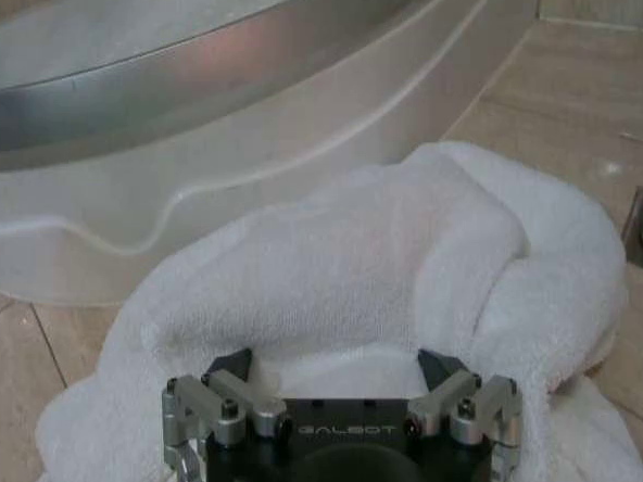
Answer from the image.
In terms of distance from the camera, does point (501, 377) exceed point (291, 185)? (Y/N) N.
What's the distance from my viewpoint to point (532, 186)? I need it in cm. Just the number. 26.5
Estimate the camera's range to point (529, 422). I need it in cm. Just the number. 15.0
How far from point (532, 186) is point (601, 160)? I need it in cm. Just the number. 23.3
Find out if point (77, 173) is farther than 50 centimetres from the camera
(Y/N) N.
